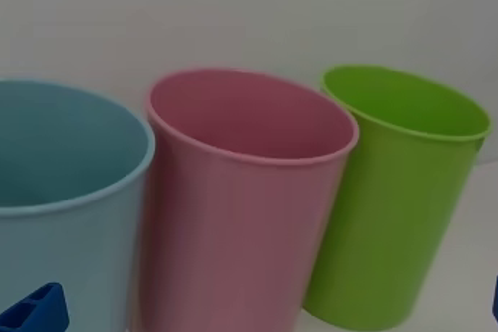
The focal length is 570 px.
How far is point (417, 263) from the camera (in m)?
0.538
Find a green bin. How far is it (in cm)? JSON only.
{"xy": [411, 157], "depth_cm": 47.0}
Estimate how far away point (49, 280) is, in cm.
30.3
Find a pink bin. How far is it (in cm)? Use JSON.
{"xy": [241, 196], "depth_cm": 37.9}
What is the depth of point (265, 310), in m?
0.441
